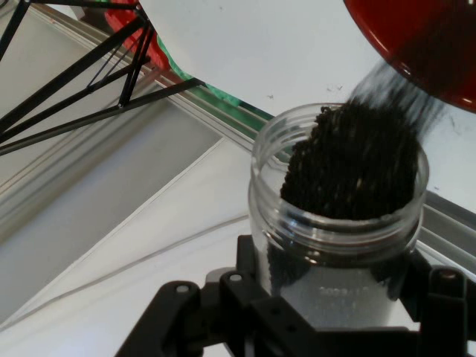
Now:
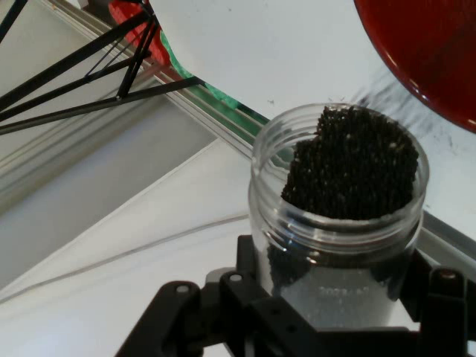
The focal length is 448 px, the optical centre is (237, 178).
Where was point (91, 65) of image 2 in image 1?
[92, 75]
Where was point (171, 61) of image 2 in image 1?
[170, 64]
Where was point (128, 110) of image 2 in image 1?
[132, 117]
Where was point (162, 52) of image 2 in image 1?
[161, 56]
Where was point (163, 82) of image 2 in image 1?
[165, 85]
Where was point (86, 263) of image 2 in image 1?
[103, 272]
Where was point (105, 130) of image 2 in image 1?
[111, 139]
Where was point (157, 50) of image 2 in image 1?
[155, 55]
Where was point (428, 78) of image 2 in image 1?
[420, 60]
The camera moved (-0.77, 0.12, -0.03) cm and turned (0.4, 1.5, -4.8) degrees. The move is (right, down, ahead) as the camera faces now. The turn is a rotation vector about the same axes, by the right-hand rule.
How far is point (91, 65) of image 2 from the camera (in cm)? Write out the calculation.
Match in image 1: (92, 75)
Lens distortion: small
With the camera's turn undone = (92, 75) rotated by (-0.4, -1.5, 4.8) degrees = (88, 65)
Shift in x = 88 − 91 = -3 px, too small to triangulate
Depth by eye ≈ 137.9 cm
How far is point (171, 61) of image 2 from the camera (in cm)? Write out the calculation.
Match in image 1: (170, 64)
Lens distortion: small
With the camera's turn undone = (170, 64) rotated by (-0.4, -1.5, 4.8) degrees = (168, 61)
Shift in x = 168 − 171 = -3 px, too small to triangulate
Depth by eye ≈ 100.6 cm
